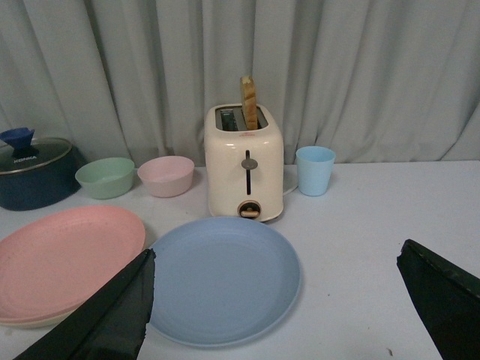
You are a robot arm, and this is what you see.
The blue plate seen at <229, 274> is on the left or the right of the end effector? Reply in plain English.
=> Confirmed: left.
In the wrist camera image, does the gripper need to move up or down to point straight at the blue plate seen at <229, 274>? Reply in plain English.
=> Head down to aim at the blue plate seen at <229, 274>.
How far in front of the end effector tip, along its axis, is the blue plate seen at <229, 274>? Reply in plain English.
=> The blue plate seen at <229, 274>: 23.1 centimetres.
